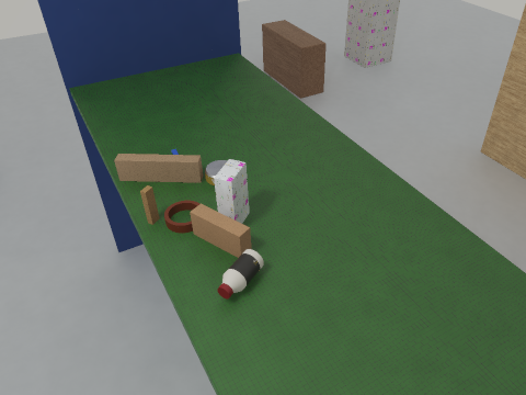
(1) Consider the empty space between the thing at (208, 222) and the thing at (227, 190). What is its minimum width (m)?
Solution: 0.013 meters
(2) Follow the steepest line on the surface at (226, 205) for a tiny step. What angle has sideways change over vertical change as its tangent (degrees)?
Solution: 0°
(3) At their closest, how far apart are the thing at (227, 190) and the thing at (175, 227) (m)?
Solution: 0.048 meters
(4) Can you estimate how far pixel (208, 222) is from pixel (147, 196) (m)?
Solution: 0.166 meters
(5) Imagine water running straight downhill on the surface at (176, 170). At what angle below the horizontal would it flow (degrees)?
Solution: 90°
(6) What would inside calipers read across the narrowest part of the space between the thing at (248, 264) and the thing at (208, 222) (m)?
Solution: 0.011 meters
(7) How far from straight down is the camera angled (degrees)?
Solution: 52°
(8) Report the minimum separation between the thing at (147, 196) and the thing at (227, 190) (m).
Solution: 0.158 meters
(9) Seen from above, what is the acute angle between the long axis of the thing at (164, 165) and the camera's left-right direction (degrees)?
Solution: 5°
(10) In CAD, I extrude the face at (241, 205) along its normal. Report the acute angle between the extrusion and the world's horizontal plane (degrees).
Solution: 0°
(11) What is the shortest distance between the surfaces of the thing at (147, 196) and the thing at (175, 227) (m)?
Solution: 0.017 meters
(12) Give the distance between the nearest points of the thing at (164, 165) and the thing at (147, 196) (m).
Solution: 0.145 meters
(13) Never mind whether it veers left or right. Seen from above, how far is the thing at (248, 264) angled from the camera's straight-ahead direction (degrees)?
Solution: 34°
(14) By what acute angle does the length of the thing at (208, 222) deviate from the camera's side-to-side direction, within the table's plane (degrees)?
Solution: 37°
